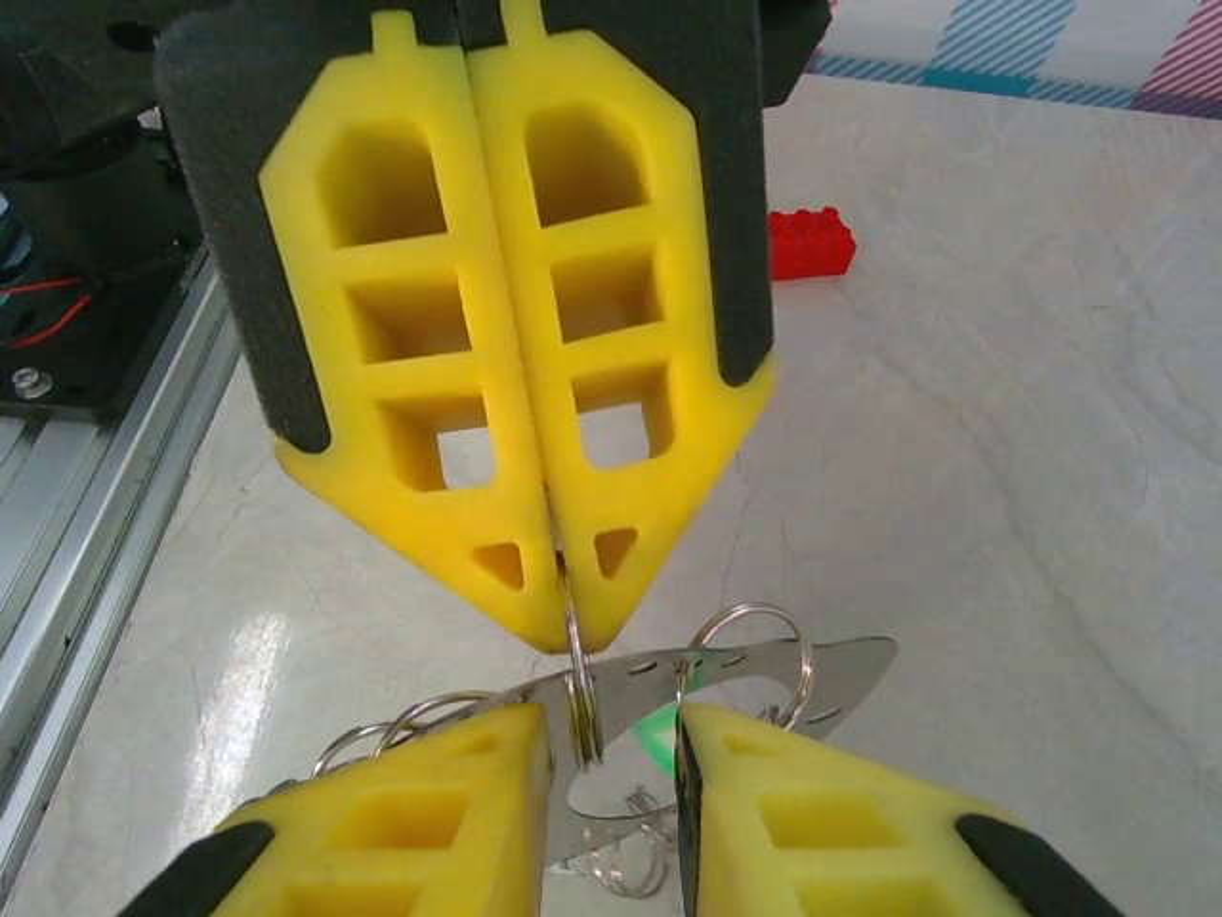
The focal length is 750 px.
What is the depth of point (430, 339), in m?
0.081
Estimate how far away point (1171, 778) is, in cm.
26.9
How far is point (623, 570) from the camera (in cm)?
8.1
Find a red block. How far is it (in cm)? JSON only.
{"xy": [812, 243], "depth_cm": 39.4}
